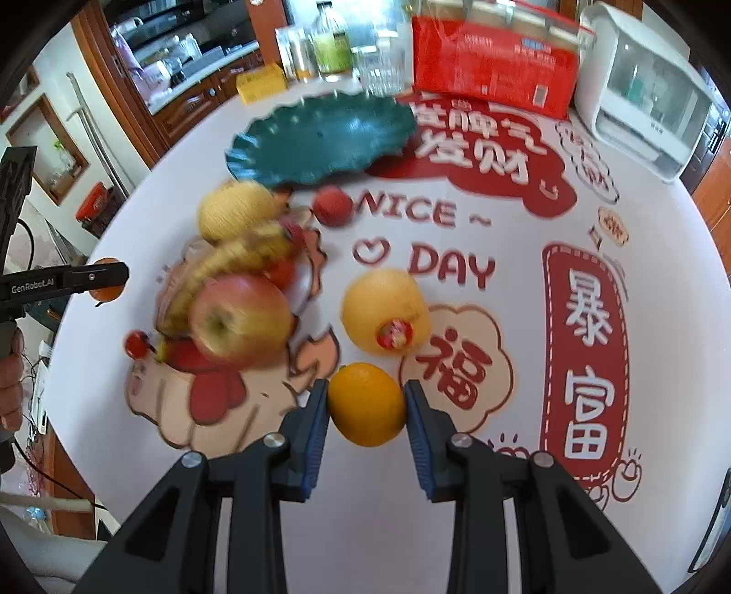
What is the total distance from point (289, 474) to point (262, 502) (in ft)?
0.053

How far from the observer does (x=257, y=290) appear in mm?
162

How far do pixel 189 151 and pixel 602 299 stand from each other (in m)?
0.636

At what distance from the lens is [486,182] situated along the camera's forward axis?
0.829 ft

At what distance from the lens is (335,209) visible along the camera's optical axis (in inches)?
8.55

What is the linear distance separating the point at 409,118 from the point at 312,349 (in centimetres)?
29.5

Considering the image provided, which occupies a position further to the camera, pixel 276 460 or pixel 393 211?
pixel 393 211

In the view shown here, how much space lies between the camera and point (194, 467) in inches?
2.41

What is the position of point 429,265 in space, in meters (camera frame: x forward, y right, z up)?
(0.215, 0.049, 0.039)

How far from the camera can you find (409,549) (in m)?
0.132

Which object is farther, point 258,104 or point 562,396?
point 258,104

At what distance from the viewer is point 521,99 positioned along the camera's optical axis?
313mm

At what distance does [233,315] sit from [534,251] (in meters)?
0.242

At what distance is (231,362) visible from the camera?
153 mm

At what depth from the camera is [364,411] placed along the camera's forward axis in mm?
103

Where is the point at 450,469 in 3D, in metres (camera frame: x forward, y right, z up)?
(0.070, 0.025, -0.046)

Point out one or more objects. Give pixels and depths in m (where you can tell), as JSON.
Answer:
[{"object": "red box", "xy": [494, 69]}, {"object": "white appliance", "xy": [640, 105]}, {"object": "apple", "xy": [240, 320], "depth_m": 0.148}, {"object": "yellow box", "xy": [261, 82]}, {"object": "plate", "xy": [320, 137], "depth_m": 0.302}, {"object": "banana", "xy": [229, 270], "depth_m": 0.177}]

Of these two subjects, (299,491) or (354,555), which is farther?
(354,555)
